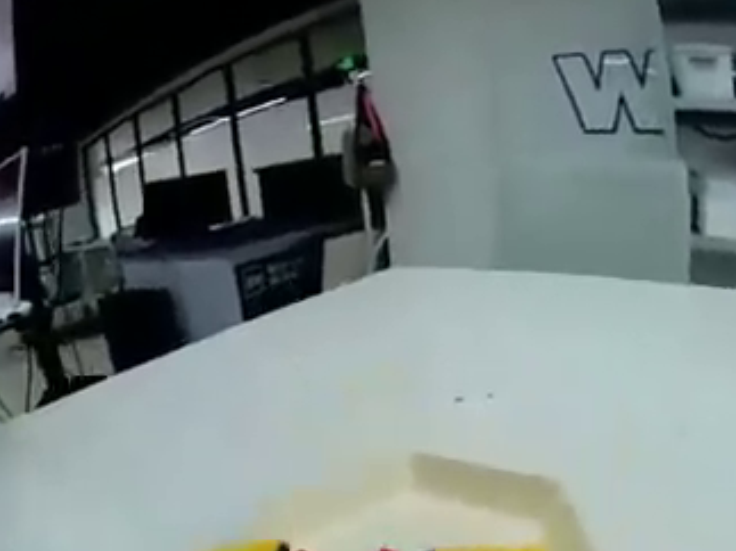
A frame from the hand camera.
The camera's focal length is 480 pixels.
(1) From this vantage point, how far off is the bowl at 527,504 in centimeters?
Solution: 27 cm.
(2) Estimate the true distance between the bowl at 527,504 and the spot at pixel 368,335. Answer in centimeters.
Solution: 46 cm.
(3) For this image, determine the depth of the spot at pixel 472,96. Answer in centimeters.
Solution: 238 cm.
